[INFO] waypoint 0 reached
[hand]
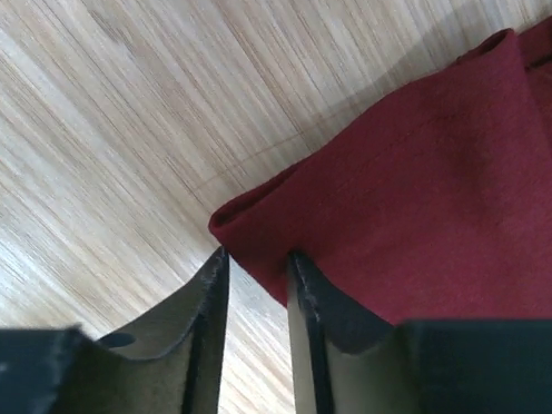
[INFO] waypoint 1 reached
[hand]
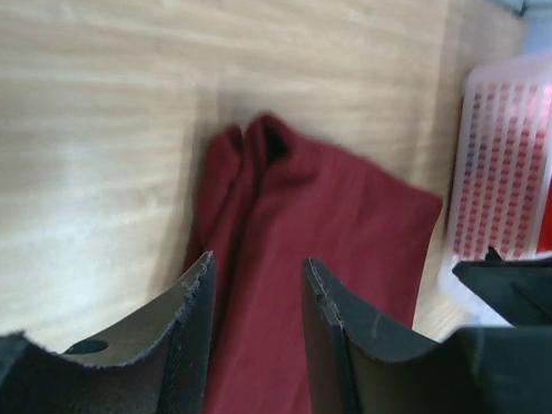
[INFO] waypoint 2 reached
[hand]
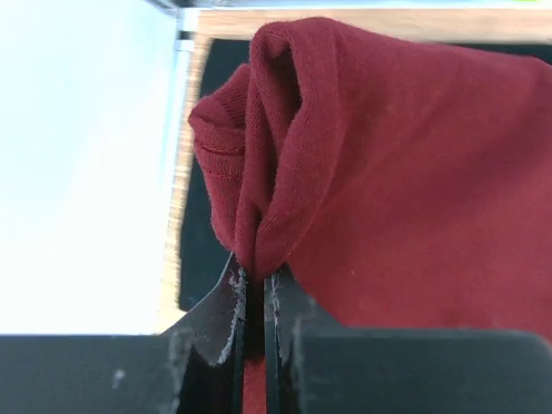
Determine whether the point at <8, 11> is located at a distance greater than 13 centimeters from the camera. Yep
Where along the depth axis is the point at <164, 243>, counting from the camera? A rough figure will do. 41 centimeters
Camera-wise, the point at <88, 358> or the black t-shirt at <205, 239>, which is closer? The point at <88, 358>
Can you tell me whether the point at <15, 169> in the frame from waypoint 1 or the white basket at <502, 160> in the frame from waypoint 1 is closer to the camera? The point at <15, 169> in the frame from waypoint 1
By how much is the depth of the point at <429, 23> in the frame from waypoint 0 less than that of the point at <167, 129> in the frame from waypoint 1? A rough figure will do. 9 centimeters
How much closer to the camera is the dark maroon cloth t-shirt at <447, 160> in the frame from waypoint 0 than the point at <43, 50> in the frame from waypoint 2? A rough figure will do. 18 centimeters
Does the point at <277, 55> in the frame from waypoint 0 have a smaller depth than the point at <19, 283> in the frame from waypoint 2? Yep
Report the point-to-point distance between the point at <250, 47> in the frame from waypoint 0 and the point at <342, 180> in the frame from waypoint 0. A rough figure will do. 5 centimeters
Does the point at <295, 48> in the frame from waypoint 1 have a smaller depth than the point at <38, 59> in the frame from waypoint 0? Nope
